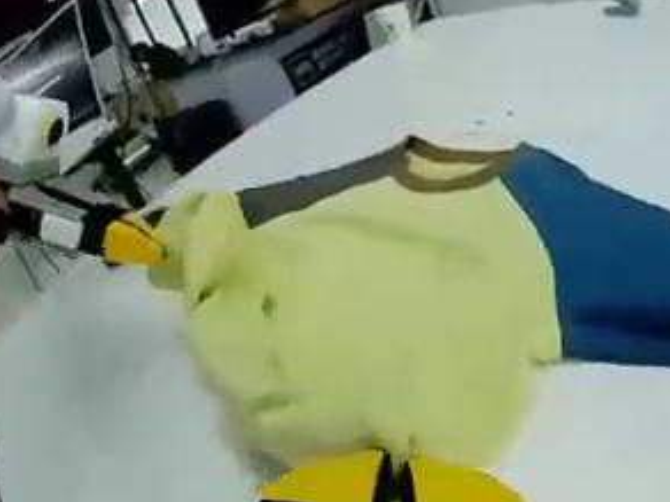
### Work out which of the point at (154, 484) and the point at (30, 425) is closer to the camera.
point at (154, 484)

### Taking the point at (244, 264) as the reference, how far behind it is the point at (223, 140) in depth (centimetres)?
238.2

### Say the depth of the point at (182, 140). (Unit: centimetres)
265.3

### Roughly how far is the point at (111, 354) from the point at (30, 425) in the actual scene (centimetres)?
11.4

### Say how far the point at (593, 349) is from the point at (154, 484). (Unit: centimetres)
27.1

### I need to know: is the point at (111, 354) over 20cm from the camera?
Yes

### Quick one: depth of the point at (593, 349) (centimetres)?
21.8

